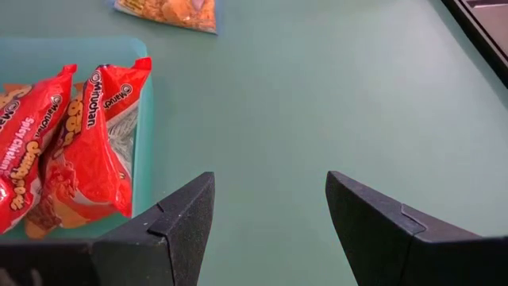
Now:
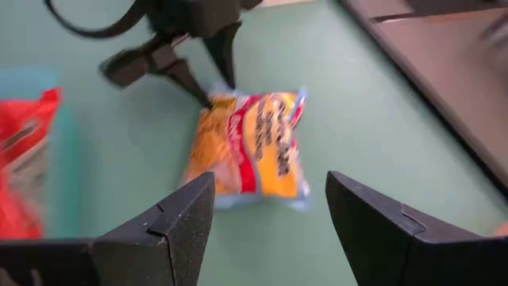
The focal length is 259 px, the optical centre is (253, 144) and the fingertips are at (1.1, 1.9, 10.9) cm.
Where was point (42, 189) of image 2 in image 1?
[129, 146]
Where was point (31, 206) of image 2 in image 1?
[121, 161]
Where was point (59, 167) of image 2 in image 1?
[143, 128]
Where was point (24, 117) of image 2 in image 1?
[121, 82]
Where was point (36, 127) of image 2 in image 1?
[130, 92]
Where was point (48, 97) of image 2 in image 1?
[141, 65]
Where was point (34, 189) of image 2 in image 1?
[124, 146]
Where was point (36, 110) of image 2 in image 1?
[131, 77]
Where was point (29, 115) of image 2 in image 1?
[125, 81]
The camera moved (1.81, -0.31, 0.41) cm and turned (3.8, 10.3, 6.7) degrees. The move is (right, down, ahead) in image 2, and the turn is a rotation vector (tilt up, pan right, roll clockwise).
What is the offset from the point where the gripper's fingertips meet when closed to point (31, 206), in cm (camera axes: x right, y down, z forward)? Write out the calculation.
Match in image 1: (121, 161)
Lens distortion: small, but the parallax is too slight for a reliable depth
Depth by eye ≈ 17.4 cm
Right of the camera ≈ -15.1 cm
Down from the camera ≈ 4.3 cm
Offset = (right, down, depth) - fingertips = (-15.1, 4.3, 17.4) - (1.1, 1.9, 10.9) = (-16.2, 2.4, 6.5) cm
Between the fingers? no
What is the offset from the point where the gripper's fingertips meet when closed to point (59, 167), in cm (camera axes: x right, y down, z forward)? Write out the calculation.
Match in image 1: (143, 128)
Lens distortion: small, but the parallax is too slight for a reliable depth
Depth by eye ≈ 23.1 cm
Right of the camera ≈ -17.5 cm
Down from the camera ≈ 2.1 cm
Offset = (right, down, depth) - fingertips = (-17.5, 2.1, 23.1) - (1.1, 1.9, 10.9) = (-18.6, 0.2, 12.2) cm
Between the fingers? no
